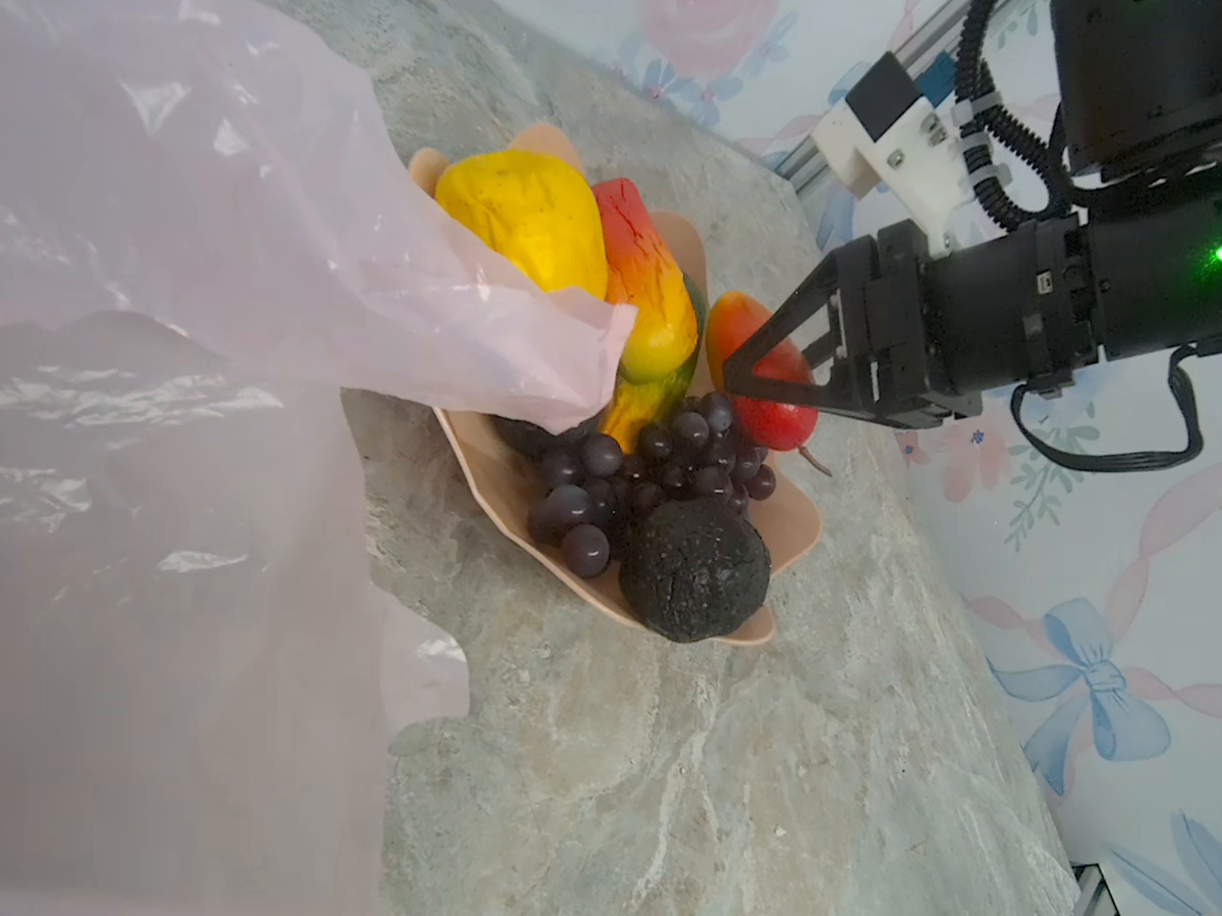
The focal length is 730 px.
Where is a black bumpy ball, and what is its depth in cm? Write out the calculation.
Location: (696, 570)
Edge pixels: (685, 499), (704, 638)
Size in the image = sqrt((704 - 685)^2 + (638 - 499)^2) = 140 px
Actual size ≈ 5.4 cm
Depth = focal length * actual size / size in the image = 730 * 5.4 / 140 = 28.2 cm
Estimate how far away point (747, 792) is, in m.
0.392
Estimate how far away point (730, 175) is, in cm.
69.9
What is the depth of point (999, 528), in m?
0.729
